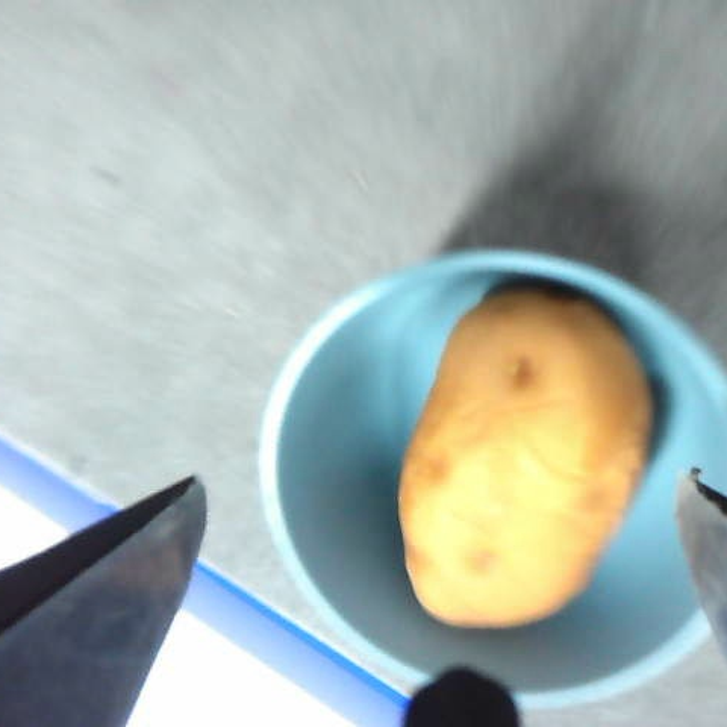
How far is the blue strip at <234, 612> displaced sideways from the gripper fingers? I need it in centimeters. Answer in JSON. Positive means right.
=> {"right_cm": -8.6}
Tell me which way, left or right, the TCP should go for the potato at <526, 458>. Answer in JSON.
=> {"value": "right"}
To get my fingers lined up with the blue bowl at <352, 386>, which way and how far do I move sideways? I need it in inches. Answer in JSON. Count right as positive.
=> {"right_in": -1.1}
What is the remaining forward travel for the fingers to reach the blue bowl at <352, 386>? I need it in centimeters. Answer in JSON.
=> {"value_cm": 5.9}
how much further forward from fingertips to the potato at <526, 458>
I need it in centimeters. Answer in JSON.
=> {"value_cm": 2.5}
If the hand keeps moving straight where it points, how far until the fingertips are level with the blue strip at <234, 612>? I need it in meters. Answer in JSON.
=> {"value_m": 0.102}
